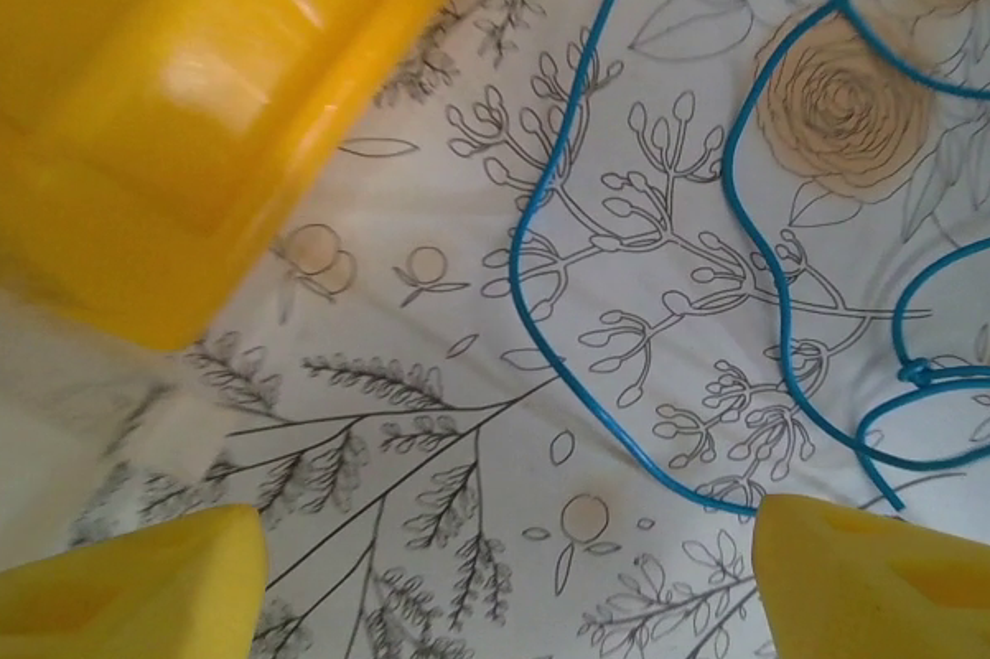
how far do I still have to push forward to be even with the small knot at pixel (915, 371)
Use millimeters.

39

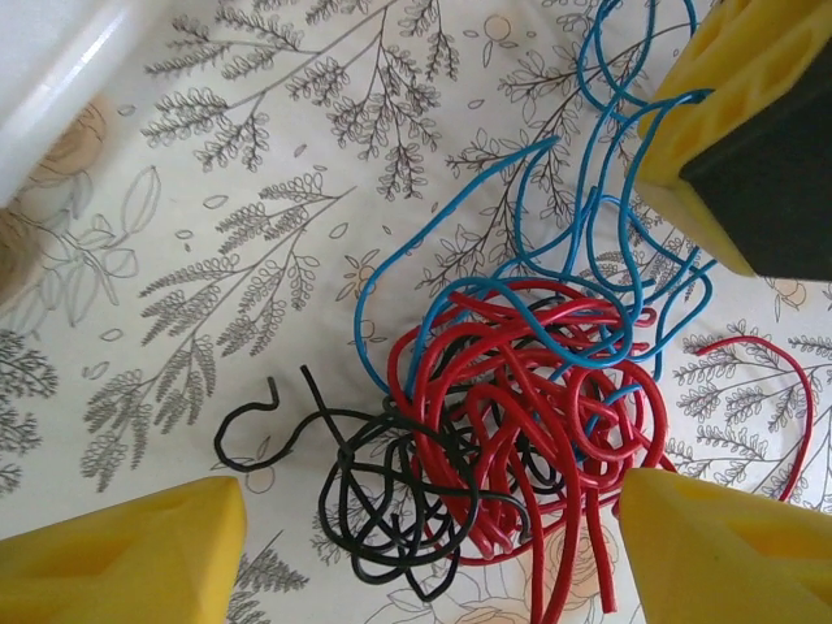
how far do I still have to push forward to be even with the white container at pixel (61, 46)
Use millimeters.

60

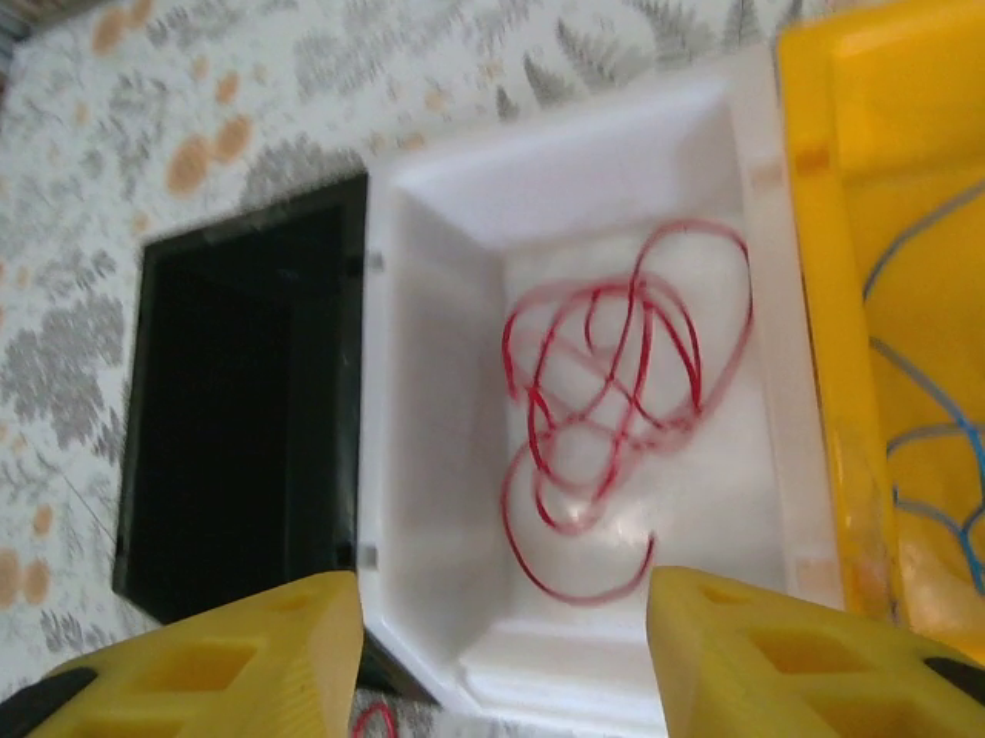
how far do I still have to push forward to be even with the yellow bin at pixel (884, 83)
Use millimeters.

89

